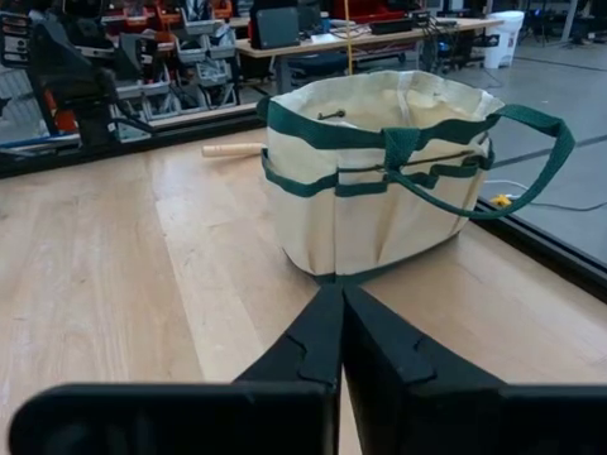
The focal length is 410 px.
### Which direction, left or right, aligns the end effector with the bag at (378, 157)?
Going by the photo, right.

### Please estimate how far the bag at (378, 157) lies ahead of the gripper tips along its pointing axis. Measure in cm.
The bag at (378, 157) is 17.6 cm ahead.

